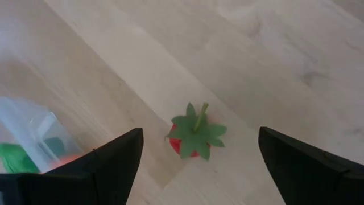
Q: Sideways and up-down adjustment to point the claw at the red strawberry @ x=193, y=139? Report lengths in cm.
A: 0.3cm to the left, then 1.7cm down
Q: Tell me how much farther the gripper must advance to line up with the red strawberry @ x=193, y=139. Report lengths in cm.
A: approx. 2.1cm
